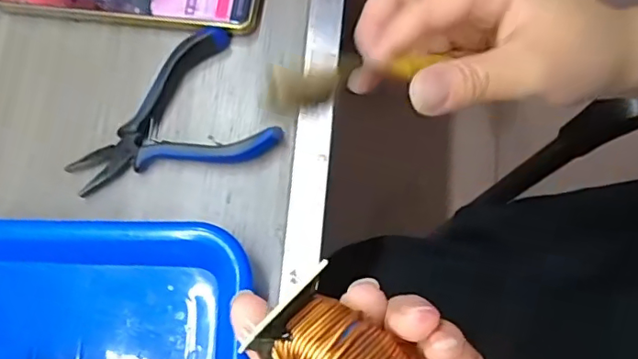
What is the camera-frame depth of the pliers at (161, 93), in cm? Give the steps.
Edges: (65, 169), (283, 136)
True span parallel to the image plane ≈ 12.5 cm
Apparent span = √((283 - 65)² + (169 - 136)²) = 220 px
Focal length ≈ 540 px
Depth = focal length · true span / apparent span = 540 · 12.5 / 220 = 30.7 cm
